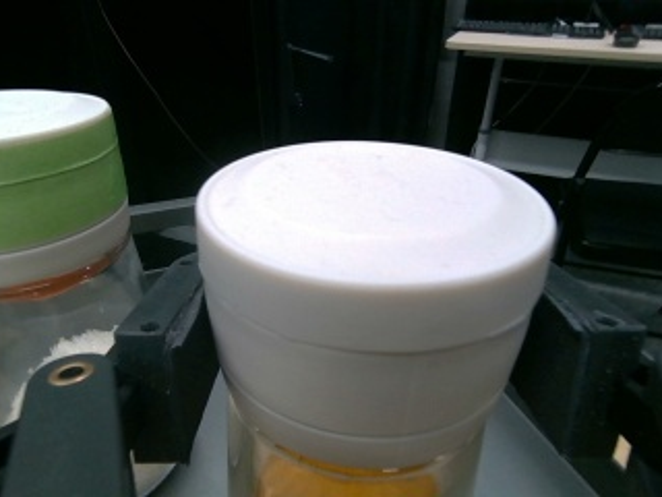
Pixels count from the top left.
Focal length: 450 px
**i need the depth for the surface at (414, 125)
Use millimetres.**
2098 mm.

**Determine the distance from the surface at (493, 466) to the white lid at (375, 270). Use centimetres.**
20.8 cm.

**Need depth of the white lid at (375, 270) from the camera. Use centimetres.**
5.0 cm.

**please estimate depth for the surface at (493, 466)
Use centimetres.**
21.7 cm.

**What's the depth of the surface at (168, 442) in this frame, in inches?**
2.7 in.

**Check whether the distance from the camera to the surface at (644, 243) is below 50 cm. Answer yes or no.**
No.

